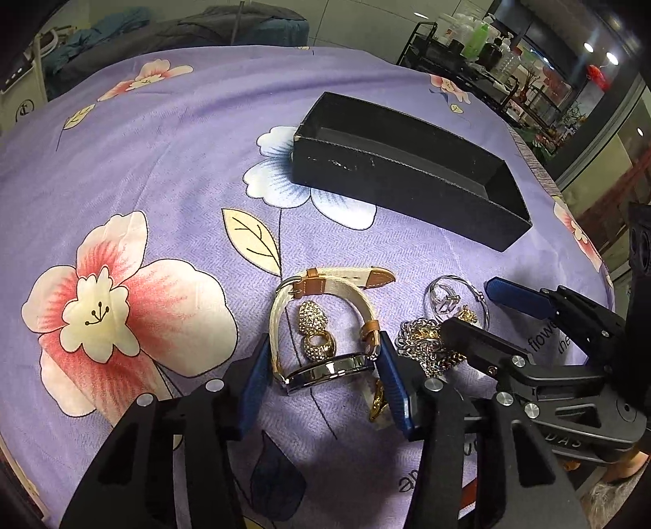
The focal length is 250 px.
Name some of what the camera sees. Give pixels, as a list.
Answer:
- rhinestone gold ring (317, 335)

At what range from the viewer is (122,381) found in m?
0.088

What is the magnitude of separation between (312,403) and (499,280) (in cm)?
15.3

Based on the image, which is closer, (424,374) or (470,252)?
(424,374)

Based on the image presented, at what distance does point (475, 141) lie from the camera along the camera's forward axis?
28.6cm

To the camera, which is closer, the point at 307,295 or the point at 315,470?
the point at 315,470

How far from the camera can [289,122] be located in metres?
0.218

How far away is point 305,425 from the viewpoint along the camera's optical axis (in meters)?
0.105

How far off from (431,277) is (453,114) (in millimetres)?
348

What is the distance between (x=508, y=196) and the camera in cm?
18.3

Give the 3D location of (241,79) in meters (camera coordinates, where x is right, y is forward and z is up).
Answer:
(-0.092, 0.200, 0.212)

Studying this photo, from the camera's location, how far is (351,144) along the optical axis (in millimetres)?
213

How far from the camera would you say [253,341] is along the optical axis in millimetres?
120

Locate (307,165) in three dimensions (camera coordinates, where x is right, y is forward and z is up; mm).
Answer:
(-12, 161, 75)

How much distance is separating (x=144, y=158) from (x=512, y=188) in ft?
1.112

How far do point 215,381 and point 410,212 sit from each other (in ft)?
0.551

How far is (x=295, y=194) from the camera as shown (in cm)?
17.3

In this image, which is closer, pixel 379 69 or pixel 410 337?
pixel 410 337
